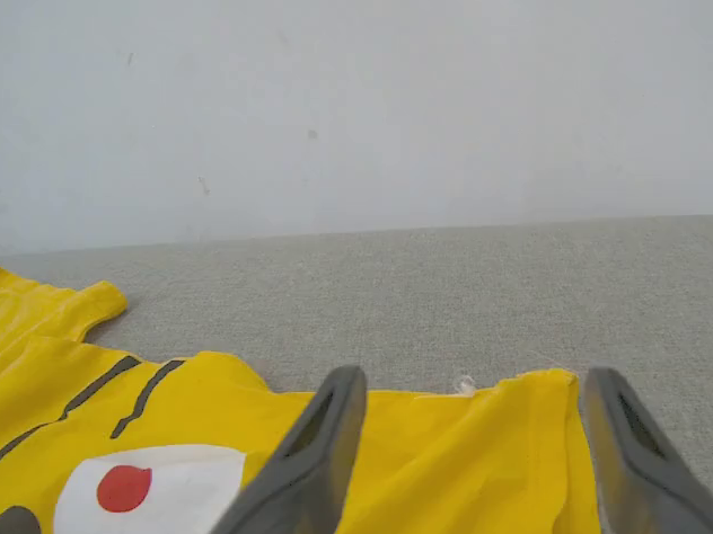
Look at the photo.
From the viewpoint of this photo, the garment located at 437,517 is 21.2 cm away.
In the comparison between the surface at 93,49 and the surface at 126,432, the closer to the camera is the surface at 126,432.
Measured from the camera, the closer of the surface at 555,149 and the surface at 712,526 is the surface at 712,526.
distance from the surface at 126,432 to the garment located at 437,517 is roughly 15.8 cm
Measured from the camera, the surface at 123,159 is 63.8 cm away.
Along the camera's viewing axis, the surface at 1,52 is 59.8 cm out.
